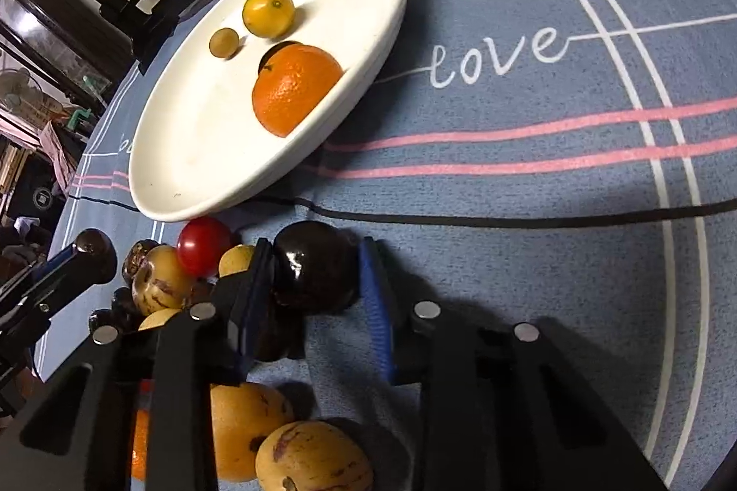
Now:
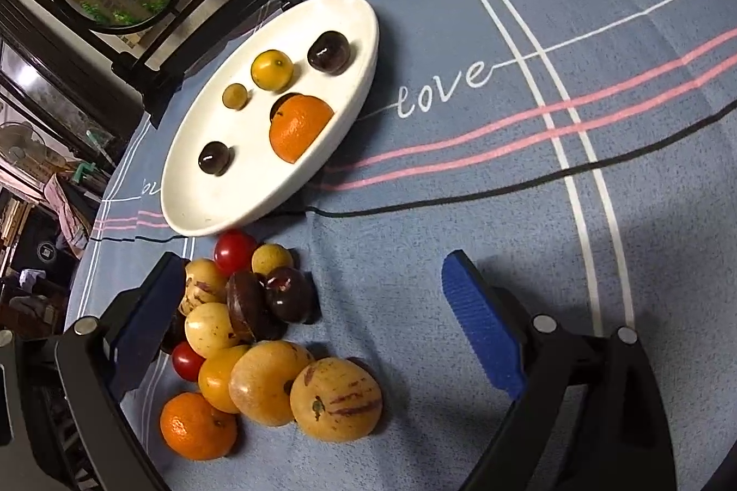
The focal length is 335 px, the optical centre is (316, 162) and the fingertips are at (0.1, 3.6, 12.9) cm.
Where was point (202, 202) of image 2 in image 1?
[175, 170]
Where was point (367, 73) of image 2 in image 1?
[393, 23]
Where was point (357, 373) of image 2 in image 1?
[345, 454]
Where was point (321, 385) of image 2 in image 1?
[295, 466]
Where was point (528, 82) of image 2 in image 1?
[618, 69]
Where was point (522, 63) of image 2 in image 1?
[608, 41]
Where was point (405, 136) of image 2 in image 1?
[440, 115]
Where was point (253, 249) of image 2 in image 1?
[223, 246]
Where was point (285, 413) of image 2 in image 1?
[248, 472]
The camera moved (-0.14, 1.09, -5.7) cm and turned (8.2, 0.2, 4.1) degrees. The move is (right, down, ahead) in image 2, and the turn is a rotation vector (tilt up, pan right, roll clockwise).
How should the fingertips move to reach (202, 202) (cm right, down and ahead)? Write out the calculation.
Same point in image 1: (175, 170)
Lens distortion: too large to triangulate
Depth by eye ≈ 29.1 cm
Right of the camera ≈ -10.4 cm
Down from the camera ≈ 3.6 cm
From the fingertips = (right, down, depth) - fingertips = (-10.4, 3.6, 29.1) - (0.1, 3.6, 12.9) = (-10.5, 0.0, 16.2) cm
Would the fingertips close on that exact spot? no
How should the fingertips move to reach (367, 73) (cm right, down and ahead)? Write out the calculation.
Same point in image 1: (393, 23)
Lens distortion: too large to triangulate
Depth by eye ≈ 19.3 cm
Right of the camera ≈ 3.1 cm
Down from the camera ≈ -5.3 cm
From the fingertips = (right, down, depth) - fingertips = (3.1, -5.3, 19.3) - (0.1, 3.6, 12.9) = (3.0, -8.9, 6.4) cm
Would the fingertips close on that exact spot? no
